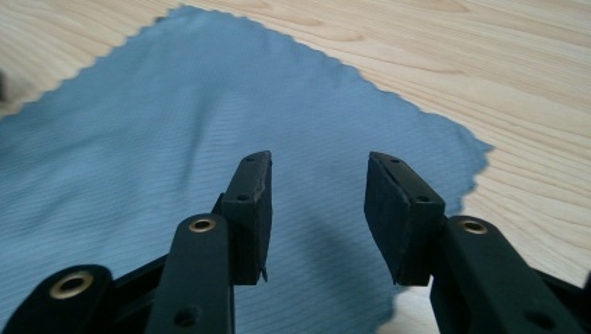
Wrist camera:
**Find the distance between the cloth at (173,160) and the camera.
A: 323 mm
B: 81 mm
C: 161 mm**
C

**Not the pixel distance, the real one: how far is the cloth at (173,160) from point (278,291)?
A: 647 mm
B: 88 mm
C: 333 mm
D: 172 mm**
B

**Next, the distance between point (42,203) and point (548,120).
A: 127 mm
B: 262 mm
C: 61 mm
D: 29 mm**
B

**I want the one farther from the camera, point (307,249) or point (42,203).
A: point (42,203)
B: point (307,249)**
A

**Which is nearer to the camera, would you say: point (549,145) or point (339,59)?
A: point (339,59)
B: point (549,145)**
B

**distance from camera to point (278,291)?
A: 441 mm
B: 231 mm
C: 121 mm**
C

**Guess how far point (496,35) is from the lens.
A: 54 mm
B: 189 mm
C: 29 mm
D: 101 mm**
B

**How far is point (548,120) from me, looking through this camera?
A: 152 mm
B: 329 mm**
A

